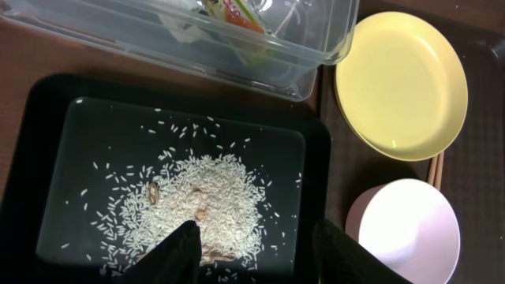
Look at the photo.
end effector tip to the white bowl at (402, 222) distance (cm) = 28
the black tray at (76, 134) separation from fingertips (cm) = 23
end effector tip to the pale yellow plate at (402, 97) distance (cm) = 31
